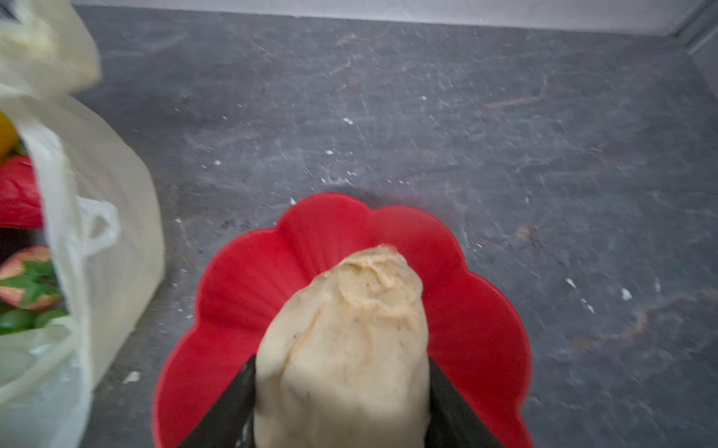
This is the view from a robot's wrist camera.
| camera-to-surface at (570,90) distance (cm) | 34 |
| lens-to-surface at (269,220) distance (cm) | 28 |
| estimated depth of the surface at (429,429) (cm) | 8 |
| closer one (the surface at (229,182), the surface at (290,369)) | surface at (290,369) |
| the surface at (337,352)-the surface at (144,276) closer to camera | surface at (337,352) |
